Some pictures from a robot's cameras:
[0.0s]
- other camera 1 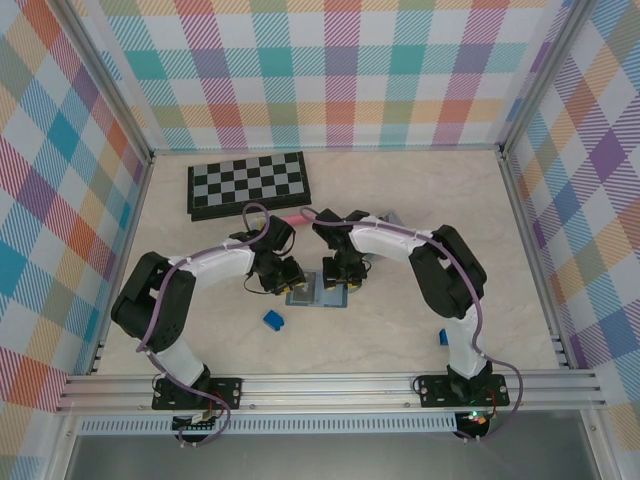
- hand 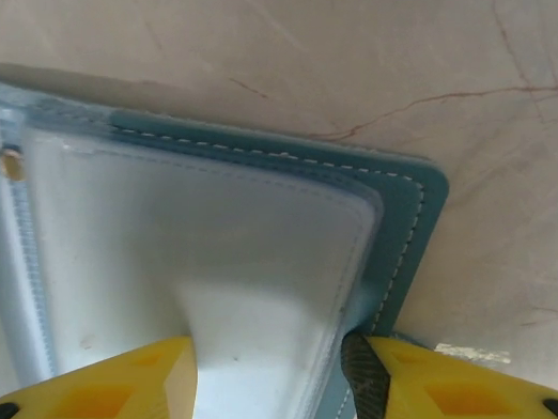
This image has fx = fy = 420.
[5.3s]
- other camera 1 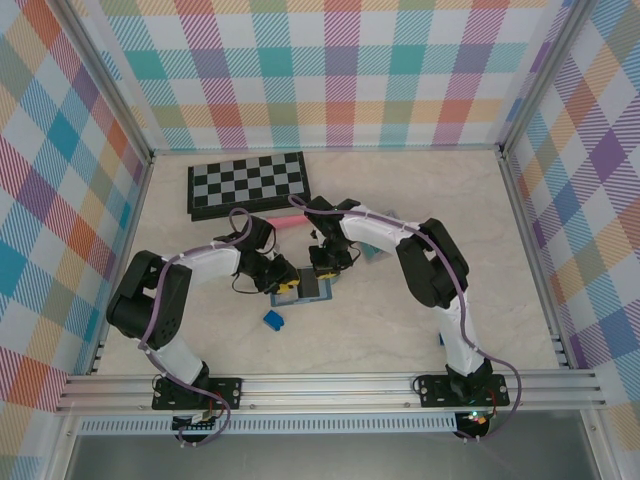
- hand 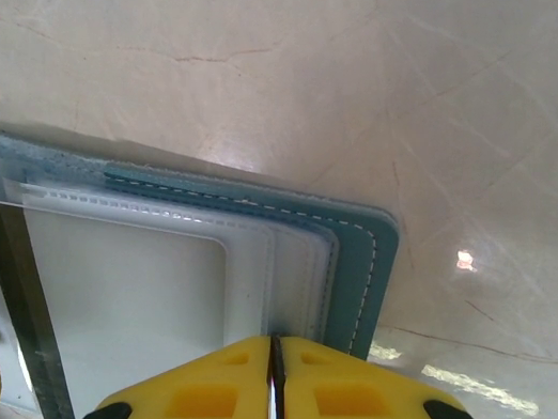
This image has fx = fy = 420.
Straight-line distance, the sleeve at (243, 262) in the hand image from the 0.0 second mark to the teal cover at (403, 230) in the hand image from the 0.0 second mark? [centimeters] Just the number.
3.1
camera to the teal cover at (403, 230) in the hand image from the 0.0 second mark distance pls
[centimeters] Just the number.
7.8
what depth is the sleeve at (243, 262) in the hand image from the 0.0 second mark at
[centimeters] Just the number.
8.3
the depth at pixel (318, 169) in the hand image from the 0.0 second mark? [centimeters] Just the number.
7.3
